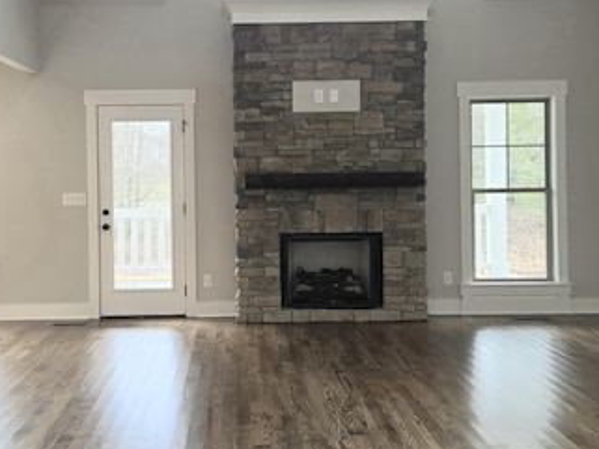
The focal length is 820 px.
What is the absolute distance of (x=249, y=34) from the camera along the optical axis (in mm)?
7662

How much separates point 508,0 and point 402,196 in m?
2.19

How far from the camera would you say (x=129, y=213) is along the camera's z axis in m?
7.91

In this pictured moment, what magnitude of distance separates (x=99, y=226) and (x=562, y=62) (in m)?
4.76

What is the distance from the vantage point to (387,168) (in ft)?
25.4

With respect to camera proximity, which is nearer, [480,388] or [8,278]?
[480,388]

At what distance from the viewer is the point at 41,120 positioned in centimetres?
775

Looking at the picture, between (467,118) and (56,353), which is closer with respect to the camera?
(56,353)

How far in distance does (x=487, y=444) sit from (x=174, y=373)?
2.33 metres

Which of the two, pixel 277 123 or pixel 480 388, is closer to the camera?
pixel 480 388

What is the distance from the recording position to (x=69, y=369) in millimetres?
5678

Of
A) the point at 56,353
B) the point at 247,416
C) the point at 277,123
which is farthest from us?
the point at 277,123

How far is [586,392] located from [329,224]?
3214mm

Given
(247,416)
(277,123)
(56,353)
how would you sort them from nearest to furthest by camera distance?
(247,416) → (56,353) → (277,123)

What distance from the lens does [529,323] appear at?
298 inches

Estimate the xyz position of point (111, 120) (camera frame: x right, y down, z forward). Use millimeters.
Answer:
(-1829, -1013, 7818)

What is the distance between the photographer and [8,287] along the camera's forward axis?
307 inches

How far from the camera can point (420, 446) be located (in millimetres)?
4016

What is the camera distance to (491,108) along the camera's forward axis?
815 cm

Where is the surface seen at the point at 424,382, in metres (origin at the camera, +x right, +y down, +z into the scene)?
(0.80, 1.02, 5.33)

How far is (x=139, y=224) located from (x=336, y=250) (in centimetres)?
196

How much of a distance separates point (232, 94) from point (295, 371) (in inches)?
128

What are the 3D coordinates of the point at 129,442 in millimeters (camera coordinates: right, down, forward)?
(-847, 1087, 4029)
